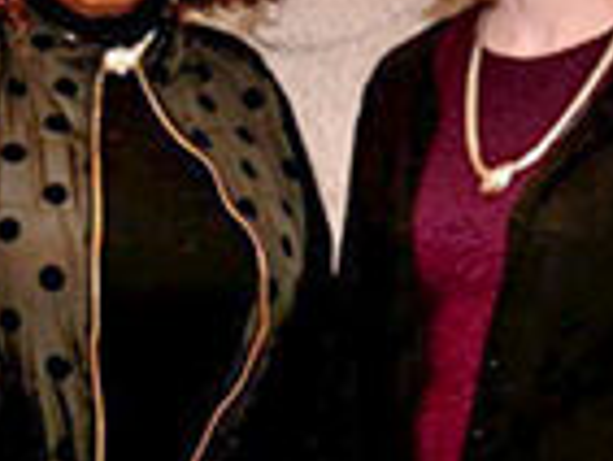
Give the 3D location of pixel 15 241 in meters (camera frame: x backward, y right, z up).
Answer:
(-2.65, -0.35, -0.01)

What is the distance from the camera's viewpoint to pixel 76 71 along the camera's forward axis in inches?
108

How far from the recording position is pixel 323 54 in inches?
131

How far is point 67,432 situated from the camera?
2.66m

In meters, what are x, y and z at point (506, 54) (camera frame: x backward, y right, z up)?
(-2.69, 0.24, 0.21)

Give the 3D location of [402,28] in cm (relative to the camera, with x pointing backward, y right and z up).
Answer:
(-328, 14, 30)

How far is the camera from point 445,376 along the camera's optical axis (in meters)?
2.61

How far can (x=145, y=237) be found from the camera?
2.68 metres

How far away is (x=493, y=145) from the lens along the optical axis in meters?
2.62

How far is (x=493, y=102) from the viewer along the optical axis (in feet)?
8.68

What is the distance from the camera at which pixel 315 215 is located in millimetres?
2838

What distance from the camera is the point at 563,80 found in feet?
8.60

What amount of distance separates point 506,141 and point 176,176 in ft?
1.33
